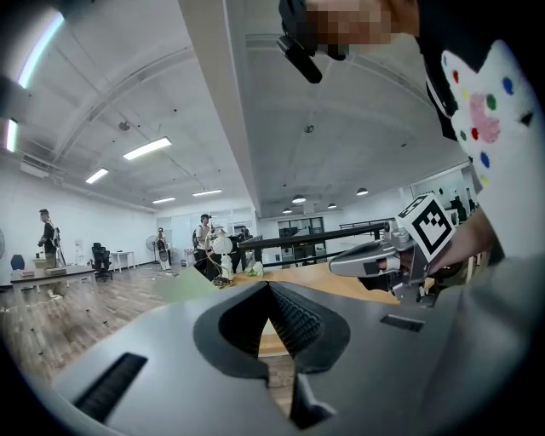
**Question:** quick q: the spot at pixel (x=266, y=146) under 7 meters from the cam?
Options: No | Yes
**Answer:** Yes

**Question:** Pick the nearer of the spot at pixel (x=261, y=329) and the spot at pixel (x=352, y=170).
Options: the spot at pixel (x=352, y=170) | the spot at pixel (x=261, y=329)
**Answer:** the spot at pixel (x=261, y=329)

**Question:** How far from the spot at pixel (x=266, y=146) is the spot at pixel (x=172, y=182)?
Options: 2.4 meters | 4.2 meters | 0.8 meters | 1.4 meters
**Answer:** 4.2 meters

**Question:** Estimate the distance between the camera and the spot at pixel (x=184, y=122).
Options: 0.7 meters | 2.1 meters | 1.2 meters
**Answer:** 2.1 meters

